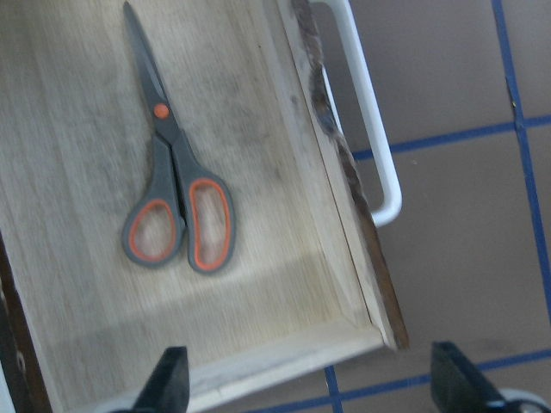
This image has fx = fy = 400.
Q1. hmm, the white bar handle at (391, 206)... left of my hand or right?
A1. right

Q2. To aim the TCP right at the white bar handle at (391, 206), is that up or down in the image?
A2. up

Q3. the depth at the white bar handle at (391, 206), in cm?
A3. 27.5

